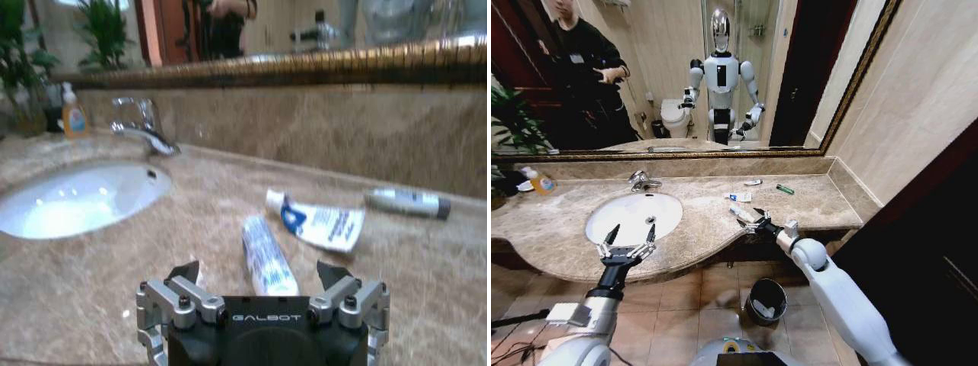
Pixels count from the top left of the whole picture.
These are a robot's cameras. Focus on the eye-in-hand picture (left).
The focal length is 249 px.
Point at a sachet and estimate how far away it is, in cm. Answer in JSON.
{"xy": [323, 224], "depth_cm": 33.5}
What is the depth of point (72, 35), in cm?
142.6
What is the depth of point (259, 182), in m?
0.501
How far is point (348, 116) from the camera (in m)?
0.462
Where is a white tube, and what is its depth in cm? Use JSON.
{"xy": [266, 264], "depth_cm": 24.4}
